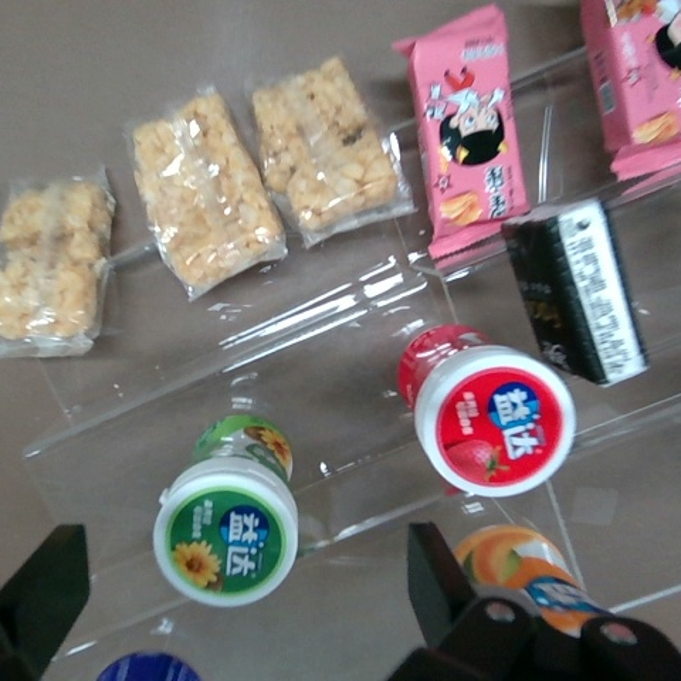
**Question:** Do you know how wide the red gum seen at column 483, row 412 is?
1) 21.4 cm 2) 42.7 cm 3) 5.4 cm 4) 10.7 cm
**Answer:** 3) 5.4 cm

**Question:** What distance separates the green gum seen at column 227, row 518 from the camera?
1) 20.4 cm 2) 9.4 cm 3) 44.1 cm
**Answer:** 1) 20.4 cm

